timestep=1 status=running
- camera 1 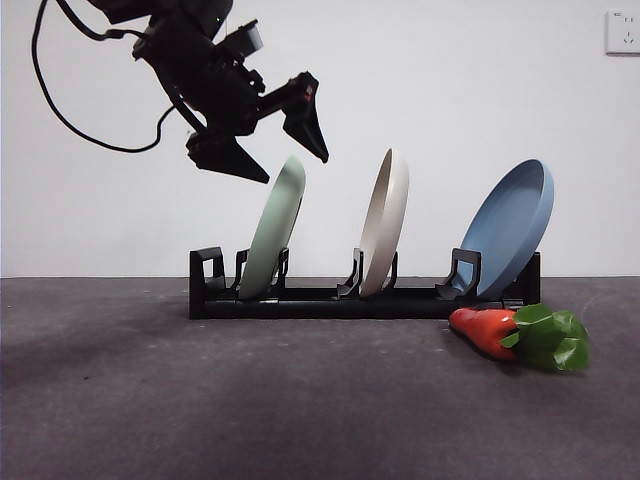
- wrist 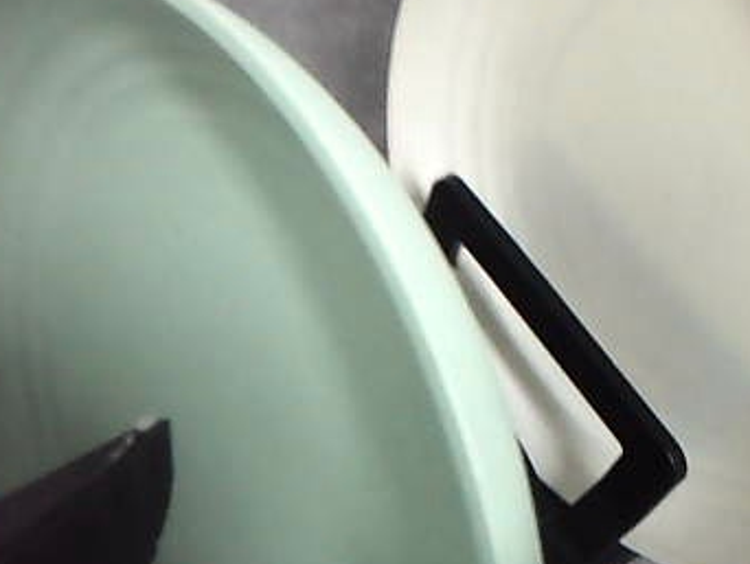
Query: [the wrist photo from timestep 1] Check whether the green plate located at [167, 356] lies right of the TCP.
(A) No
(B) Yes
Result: A
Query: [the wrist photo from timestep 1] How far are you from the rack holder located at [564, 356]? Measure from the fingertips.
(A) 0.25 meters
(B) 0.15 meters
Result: B
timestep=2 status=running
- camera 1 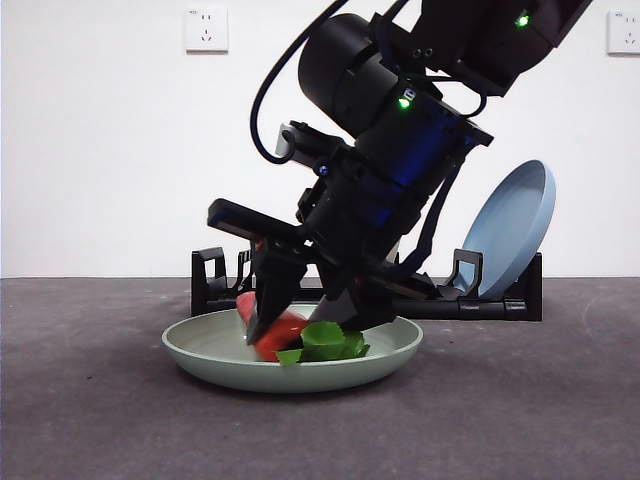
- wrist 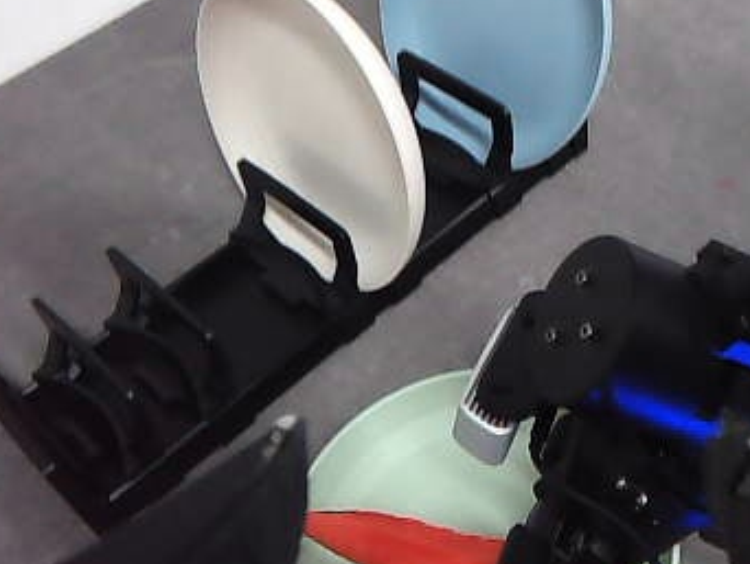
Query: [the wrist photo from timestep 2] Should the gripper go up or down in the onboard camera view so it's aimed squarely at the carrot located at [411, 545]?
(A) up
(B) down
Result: B
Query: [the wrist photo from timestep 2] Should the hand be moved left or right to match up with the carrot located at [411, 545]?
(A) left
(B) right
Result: A
